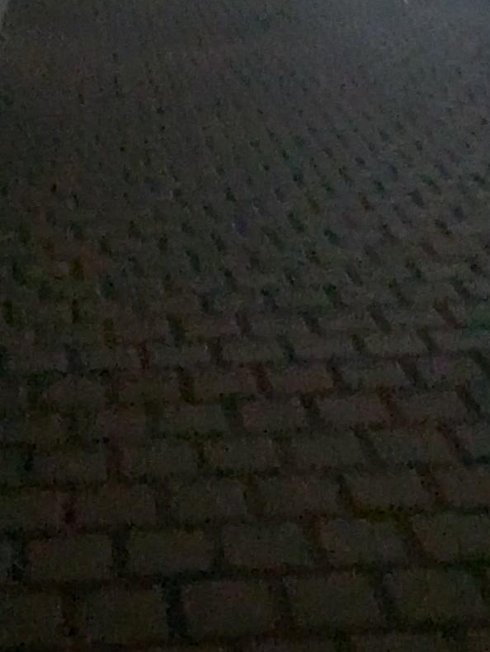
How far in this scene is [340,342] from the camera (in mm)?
3657

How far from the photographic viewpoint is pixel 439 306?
390cm

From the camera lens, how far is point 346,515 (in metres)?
2.79

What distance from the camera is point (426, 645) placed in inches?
93.4

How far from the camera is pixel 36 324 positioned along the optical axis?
3.85m

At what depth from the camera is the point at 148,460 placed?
303 cm
